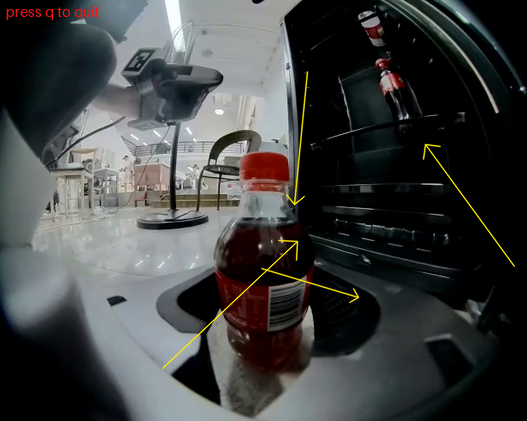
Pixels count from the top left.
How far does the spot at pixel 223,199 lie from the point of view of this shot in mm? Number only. 2079
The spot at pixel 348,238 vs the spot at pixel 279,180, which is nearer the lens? spot at pixel 279,180
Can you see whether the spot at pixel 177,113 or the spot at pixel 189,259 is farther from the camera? spot at pixel 189,259
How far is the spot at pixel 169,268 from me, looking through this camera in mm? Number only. 213
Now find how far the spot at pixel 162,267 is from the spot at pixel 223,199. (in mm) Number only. 1950
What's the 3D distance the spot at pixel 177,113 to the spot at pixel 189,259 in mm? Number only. 323
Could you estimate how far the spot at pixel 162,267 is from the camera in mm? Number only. 217
